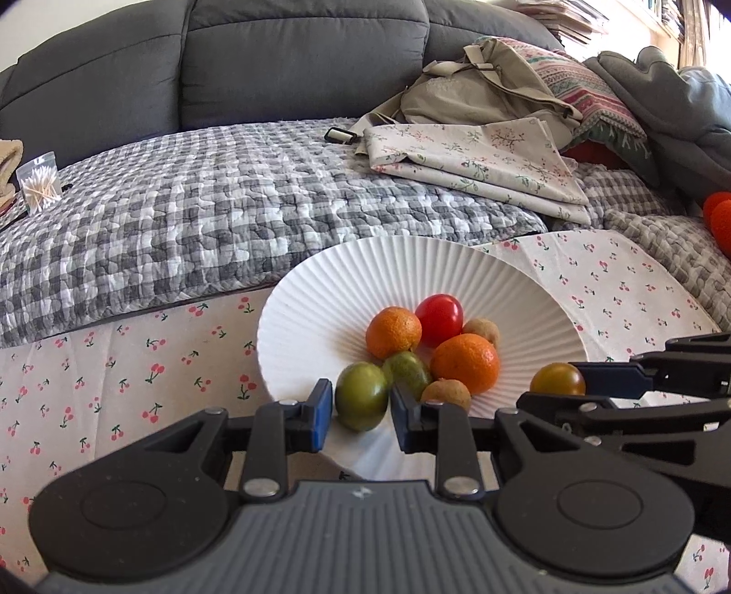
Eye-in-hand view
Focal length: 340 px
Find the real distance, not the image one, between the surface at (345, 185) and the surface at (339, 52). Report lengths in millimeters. about 504 millimeters
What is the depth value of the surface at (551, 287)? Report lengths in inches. about 12.0 inches
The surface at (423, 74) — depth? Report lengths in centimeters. about 63.2 centimeters
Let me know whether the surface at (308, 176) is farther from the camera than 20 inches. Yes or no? no
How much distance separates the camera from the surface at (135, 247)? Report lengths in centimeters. about 25.9 centimeters
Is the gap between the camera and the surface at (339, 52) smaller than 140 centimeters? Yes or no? yes
